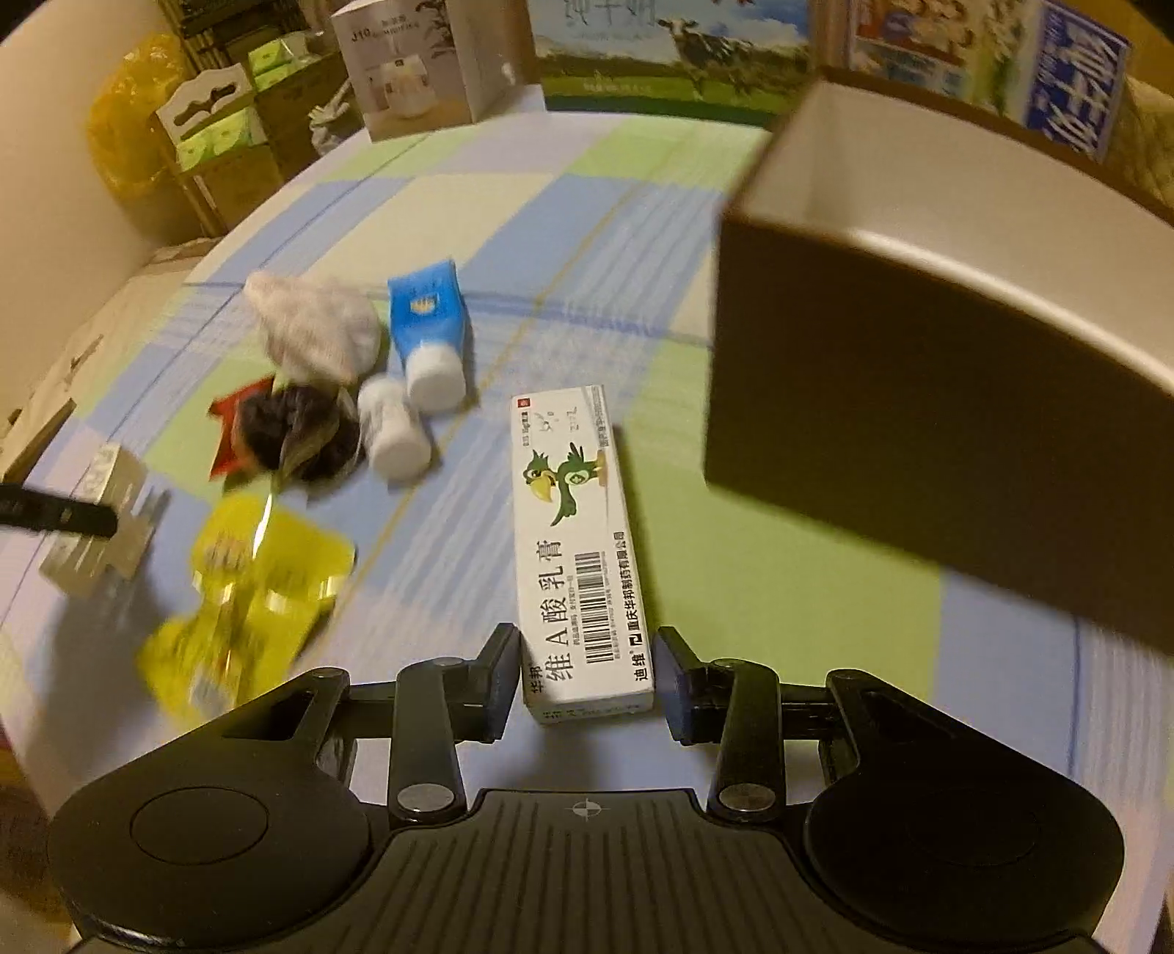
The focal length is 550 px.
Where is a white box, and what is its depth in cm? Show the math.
Location: (577, 551)
Edge pixels: (515, 560), (633, 547)
Size in pixels = sqrt((633 - 515)^2 + (560 - 547)^2) = 119 px
Actual size: about 3.5 cm
Distance = focal length * actual size / size in pixels = 550 * 3.5 / 119 = 16.2 cm
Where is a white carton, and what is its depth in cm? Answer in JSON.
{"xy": [412, 66], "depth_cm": 42.0}
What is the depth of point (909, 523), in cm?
17.3
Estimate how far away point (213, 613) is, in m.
0.189
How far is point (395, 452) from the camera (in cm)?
22.3
